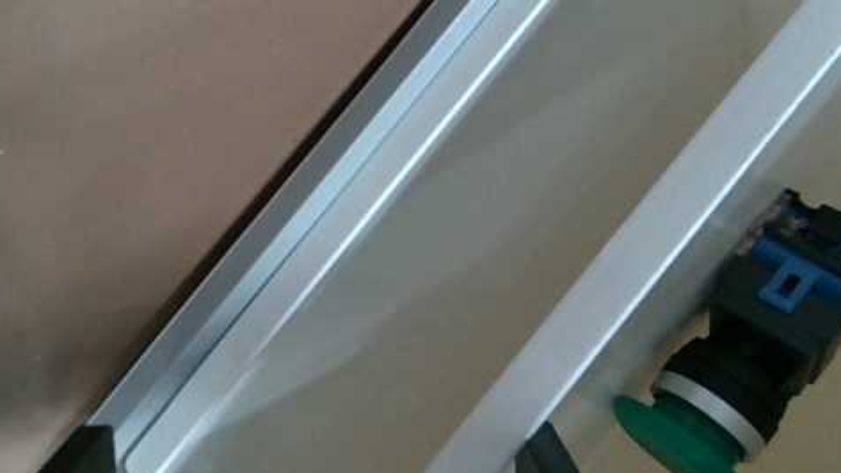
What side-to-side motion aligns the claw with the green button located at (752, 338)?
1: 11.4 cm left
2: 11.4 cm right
2: 11.4 cm right

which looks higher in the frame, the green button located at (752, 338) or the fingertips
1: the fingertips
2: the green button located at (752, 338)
2: the green button located at (752, 338)

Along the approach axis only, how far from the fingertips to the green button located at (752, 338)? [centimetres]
1.7 cm

